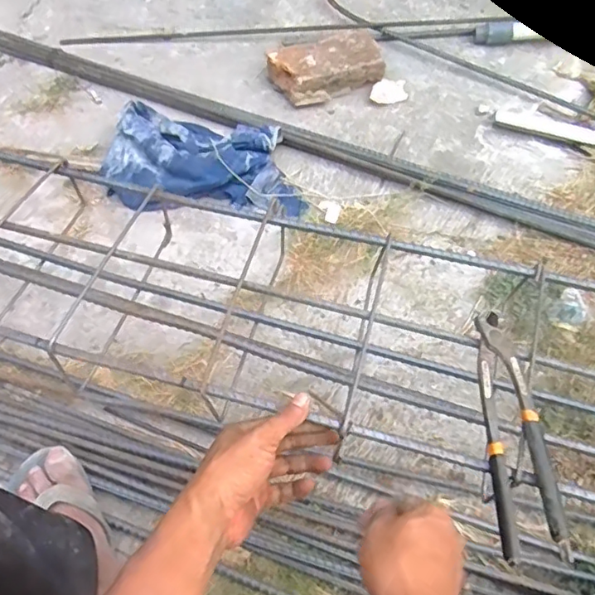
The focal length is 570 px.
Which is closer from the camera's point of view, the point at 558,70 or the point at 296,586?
the point at 296,586

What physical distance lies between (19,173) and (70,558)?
67.9 cm

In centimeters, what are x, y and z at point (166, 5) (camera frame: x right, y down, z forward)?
(-27.9, -62.5, 121.1)

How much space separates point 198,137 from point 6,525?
0.727m

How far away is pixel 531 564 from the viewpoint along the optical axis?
0.638 meters

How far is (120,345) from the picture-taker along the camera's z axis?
2.604 feet

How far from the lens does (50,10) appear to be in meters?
1.194

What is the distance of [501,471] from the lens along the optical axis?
1.563 ft

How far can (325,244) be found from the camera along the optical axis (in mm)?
883

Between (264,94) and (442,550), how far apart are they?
89.1 cm

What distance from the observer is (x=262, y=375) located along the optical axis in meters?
0.781

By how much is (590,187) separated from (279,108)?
1.846 feet

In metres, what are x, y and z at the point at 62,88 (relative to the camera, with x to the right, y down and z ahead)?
(-0.440, -0.392, 1.059)

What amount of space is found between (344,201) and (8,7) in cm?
84.7

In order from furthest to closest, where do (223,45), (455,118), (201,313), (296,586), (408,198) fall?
(223,45), (455,118), (408,198), (201,313), (296,586)

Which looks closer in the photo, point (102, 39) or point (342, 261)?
point (342, 261)

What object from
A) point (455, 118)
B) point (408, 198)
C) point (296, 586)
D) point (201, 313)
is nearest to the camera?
point (296, 586)

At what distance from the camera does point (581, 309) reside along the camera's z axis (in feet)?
2.693

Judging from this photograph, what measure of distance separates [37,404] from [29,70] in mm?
700

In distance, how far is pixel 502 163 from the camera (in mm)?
990

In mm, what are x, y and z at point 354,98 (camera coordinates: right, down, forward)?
(107, -377, 1071)

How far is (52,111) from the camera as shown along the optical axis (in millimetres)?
1032
